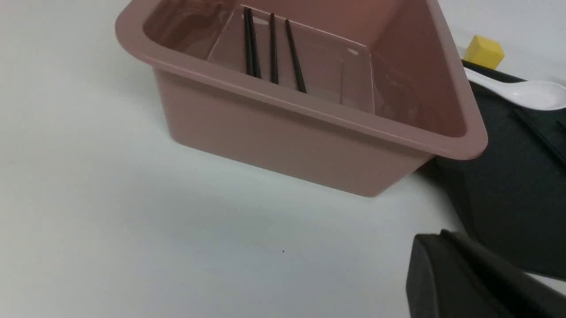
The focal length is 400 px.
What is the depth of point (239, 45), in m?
0.389
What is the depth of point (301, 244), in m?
0.255
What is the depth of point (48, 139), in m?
0.253
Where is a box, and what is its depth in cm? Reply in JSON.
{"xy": [287, 146], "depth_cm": 25.5}
